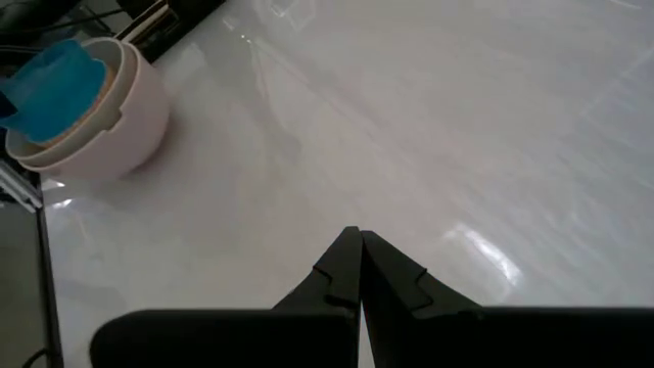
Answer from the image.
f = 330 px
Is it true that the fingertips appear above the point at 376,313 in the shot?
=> Yes.
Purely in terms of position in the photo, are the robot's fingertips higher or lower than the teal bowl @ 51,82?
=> In the photo, the robot's fingertips appear lower than the teal bowl @ 51,82.
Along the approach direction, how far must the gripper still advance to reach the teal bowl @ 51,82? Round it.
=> Estimated 27 cm.
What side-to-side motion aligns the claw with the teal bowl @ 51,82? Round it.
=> Just about 31 cm left.
